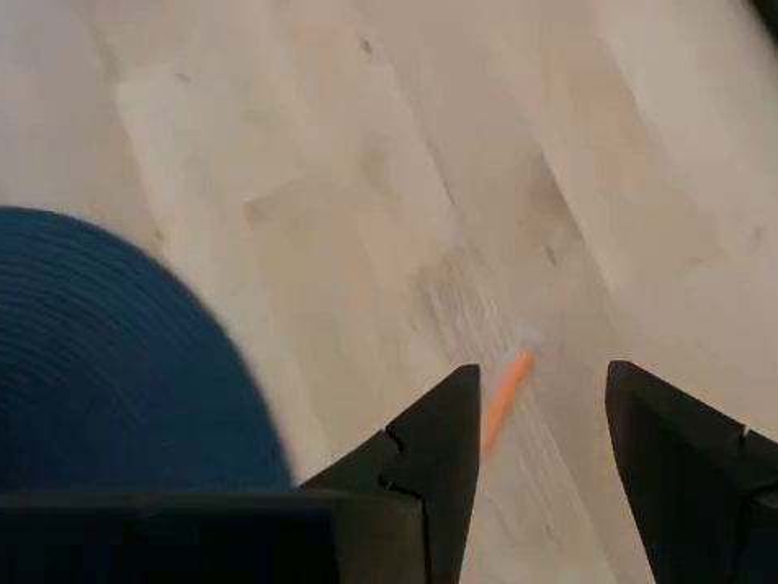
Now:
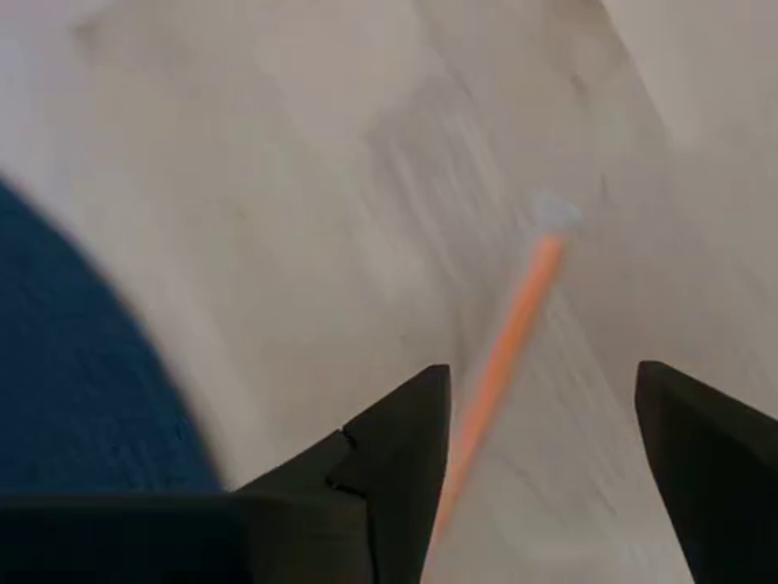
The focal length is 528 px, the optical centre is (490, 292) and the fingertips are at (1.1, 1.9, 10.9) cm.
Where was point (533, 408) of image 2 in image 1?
[508, 467]
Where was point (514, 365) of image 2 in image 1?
[496, 437]
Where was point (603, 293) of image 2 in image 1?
[558, 391]
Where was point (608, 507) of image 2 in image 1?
[557, 543]
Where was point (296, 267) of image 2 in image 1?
[365, 365]
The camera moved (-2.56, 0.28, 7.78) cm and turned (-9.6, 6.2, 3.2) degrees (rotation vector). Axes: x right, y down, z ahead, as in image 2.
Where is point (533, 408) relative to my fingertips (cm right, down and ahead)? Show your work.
Same point in image 1: (508, 467)
Lens distortion: small
Without the rotation = (508, 467) rotated by (9.6, -6.2, -3.2) degrees = (458, 374)
Disparity in x = 458 - 533 = -75 px
Pixels from centre = 458 - 490 = -32 px
Depth = (focal length · move right - pixels from centre · move ahead) / disparity = (528 · (-2.56) - (-32) · 7.78) / (-75) = (-1351.68 - (-248.96)) / (-75) = -1102.72 / (-75) = 14.7 cm
Right of the camera = (x - centre x) · depth / focal length = (533 - 490) · 14.7 / 528 = 1.2 cm
Down from the camera = (y - centre y) · depth / focal length = (408 - 292) · 14.7 / 528 = 3.2 cm
Offset = (right, down, depth) - fingertips = (1.2, 3.2, 14.7) - (1.1, 1.9, 10.9) = (0.1, 1.3, 3.8) cm
If I closed now, would that point be between the fingertips? no
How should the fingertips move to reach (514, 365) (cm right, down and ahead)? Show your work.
Same point in image 1: (496, 437)
Lens distortion: small
Without the rotation = (496, 437) rotated by (9.6, -6.2, -3.2) degrees = (445, 347)
Disparity in x = 445 - 514 = -69 px
Pixels from centre = 445 - 490 = -45 px
Depth = (focal length · move right - pixels from centre · move ahead) / disparity = (528 · (-2.56) - (-45) · 7.78) / (-69) = (-1351.68 - (-350.1)) / (-69) = -1001.58 / (-69) = 14.5 cm
Right of the camera = (x - centre x) · depth / focal length = (514 - 490) · 14.5 / 528 = 0.7 cm
Down from the camera = (y - centre y) · depth / focal length = (365 - 292) · 14.5 / 528 = 2.0 cm
Offset = (right, down, depth) - fingertips = (0.7, 2.0, 14.5) - (1.1, 1.9, 10.9) = (-0.4, 0.1, 3.6) cm
If I closed now, would that point be between the fingertips? no
